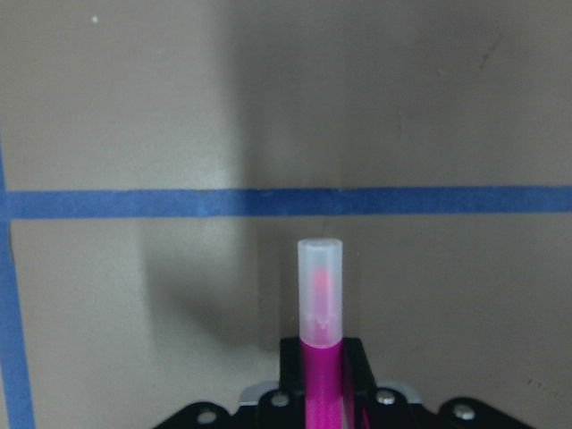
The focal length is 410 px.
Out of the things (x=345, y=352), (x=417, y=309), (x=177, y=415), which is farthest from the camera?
(x=417, y=309)

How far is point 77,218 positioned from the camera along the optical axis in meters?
0.149

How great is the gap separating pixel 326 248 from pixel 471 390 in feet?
0.293

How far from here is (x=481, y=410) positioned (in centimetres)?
10.4

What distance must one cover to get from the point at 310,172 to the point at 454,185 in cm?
5.4

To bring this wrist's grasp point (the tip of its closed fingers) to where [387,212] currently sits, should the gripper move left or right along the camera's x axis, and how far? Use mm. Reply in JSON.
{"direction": "right", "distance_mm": 24}

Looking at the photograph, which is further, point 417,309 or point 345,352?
point 417,309

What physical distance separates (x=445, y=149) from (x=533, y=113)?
0.034m

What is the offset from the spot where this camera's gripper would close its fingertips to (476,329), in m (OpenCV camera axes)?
(0.062, -0.013, 0.003)

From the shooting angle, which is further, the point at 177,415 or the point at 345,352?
the point at 345,352

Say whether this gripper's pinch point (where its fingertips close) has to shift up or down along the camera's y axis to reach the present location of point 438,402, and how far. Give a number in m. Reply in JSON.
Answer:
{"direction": "down", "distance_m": 0.019}

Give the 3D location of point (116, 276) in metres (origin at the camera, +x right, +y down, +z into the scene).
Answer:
(-0.064, 0.022, 0.154)

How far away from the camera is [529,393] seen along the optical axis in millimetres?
170

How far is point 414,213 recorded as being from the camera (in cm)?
15.4

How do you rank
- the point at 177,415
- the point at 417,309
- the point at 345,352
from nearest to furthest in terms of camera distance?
the point at 177,415 → the point at 345,352 → the point at 417,309

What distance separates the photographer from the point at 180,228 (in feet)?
0.497

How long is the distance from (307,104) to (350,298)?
7.4 centimetres

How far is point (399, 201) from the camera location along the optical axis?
0.153 metres

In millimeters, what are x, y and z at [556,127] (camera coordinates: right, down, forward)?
(98, -33, 151)

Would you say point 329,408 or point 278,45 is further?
point 278,45

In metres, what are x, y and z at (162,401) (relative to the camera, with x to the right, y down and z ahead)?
(-0.050, 0.073, 0.163)

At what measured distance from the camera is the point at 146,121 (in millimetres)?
145

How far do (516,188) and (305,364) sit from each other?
10.1 cm

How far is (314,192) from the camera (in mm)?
152

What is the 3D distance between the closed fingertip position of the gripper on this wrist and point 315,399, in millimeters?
50

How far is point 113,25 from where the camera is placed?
139 millimetres

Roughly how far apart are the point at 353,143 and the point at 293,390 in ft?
0.278
